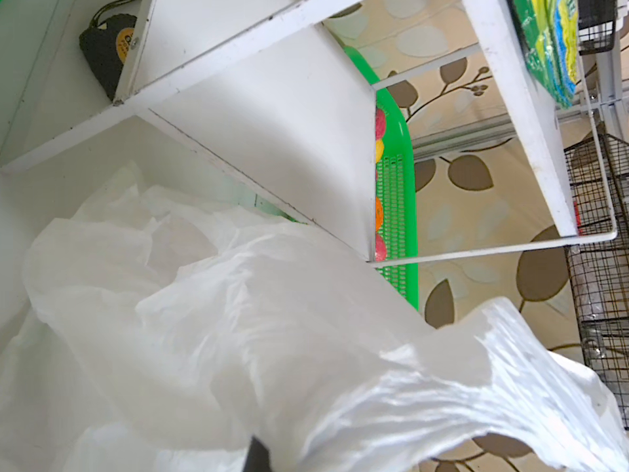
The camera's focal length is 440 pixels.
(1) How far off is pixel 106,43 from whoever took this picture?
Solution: approximately 359 mm
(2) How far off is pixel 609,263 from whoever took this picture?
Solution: approximately 715 mm
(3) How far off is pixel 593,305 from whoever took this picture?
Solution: approximately 613 mm
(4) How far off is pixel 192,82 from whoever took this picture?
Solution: approximately 202 mm
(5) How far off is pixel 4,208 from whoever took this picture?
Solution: approximately 306 mm
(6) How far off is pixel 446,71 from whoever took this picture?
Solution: approximately 764 mm
